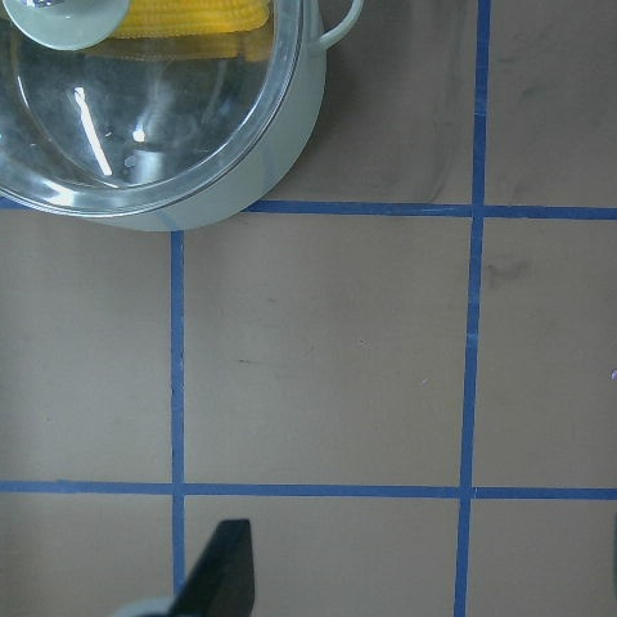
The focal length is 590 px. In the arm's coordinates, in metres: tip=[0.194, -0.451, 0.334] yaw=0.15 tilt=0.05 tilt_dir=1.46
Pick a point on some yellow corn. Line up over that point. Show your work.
Yellow corn: pixel (152, 18)
Going straight down, the gripper lands at: (396, 359)
Gap right in the picture ≈ -0.156 m
Gap up in the picture ≈ 0.239 m
Picture right, in the arm's axes = (cos(yaw), sin(yaw)) = (cos(0.15), sin(0.15)) = (0.989, 0.149)
Picture up, in the arm's axes = (-sin(yaw), cos(yaw)) = (-0.149, 0.989)
Move = gap right × picture right + gap up × picture up = -0.156 × (0.989, 0.149) + 0.239 × (-0.149, 0.989) = (-0.190, 0.213) m
Goal = tip + move = (0.194, -0.451) + (-0.190, 0.213) = (0.004, -0.238) m
Length of the move = √((-0.190)² + 0.213²) = 0.285 m
Lined up before moving (within 0.02 m)? 0.285 ≥ 0.02, so no
